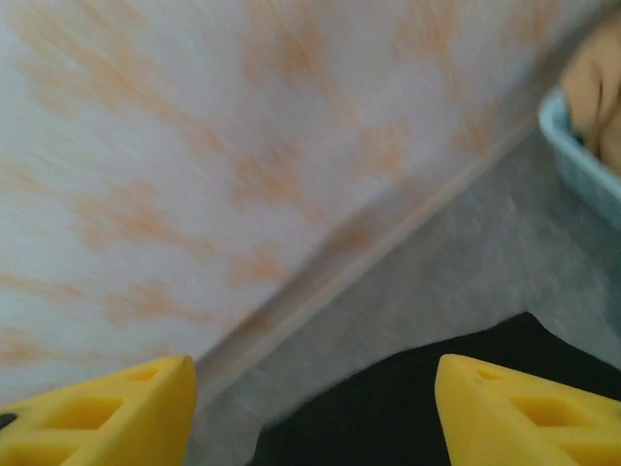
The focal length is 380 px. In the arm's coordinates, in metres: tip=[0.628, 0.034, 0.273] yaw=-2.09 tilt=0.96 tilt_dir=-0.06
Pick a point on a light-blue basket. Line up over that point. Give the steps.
Light-blue basket: pixel (582, 159)
Going straight down, the gripper lands at: (490, 374)
Error right in the picture ~ 0.085 m
Error up in the picture ~ 0.122 m
Picture right, in the arm's axes = (cos(yaw), sin(yaw)) = (cos(-2.09), sin(-2.09)) = (-0.496, -0.868)
Picture up, in the arm's axes = (-sin(yaw), cos(yaw)) = (0.868, -0.496)
Move = error right * picture right + error up * picture up = 0.085 * (-0.496, -0.868) + 0.122 * (0.868, -0.496) = (0.064, -0.134) m
Target = tip + move = (0.628, 0.034) + (0.064, -0.134) = (0.692, -0.100) m
Distance to move = sqrt(0.064**2 + (-0.134)**2) = 0.148 m
Lined up before moving (within 0.02 m)? 0.148 >= 0.02, so no
